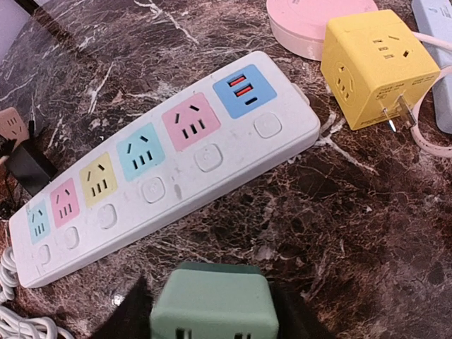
the black adapter near (27, 164) lateral offset from the jaws: Left: 191 millimetres.
finger alignment to the yellow plug near (377, 68): Right: 87 millimetres; up: 92 millimetres.
the mint-green block plug near (215, 313) fingertip range: 26 millimetres.
lateral correction for the power strip near (241, 120): Right: 13 millimetres.
the power strip near (241, 120) observed depth: 150 millimetres.
forward gap from the jaw tips along the approach axis to the yellow plug near (377, 68): 59 millimetres.
